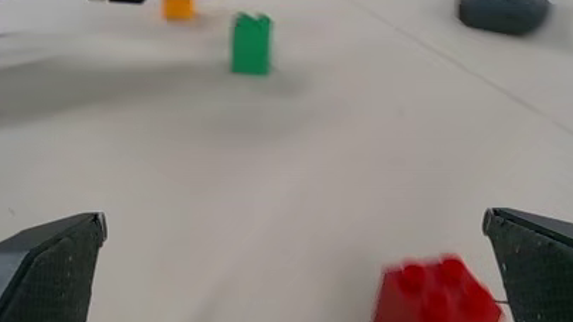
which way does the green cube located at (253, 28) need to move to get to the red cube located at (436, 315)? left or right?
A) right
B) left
A
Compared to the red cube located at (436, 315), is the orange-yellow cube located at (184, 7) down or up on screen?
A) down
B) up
B
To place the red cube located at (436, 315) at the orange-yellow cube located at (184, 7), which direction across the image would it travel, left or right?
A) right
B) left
B
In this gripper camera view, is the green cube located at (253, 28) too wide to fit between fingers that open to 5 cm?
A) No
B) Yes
A
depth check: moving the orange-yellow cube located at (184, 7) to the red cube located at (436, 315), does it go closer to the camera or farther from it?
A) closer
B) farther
A
